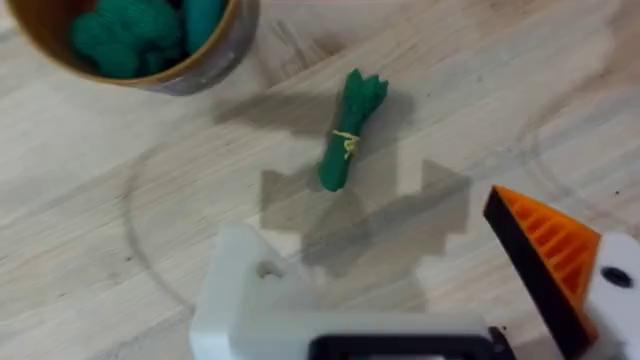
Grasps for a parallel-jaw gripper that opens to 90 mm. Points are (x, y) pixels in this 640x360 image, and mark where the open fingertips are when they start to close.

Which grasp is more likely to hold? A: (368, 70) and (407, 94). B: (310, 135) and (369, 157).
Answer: B

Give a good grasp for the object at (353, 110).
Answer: [[322, 123], [370, 138]]

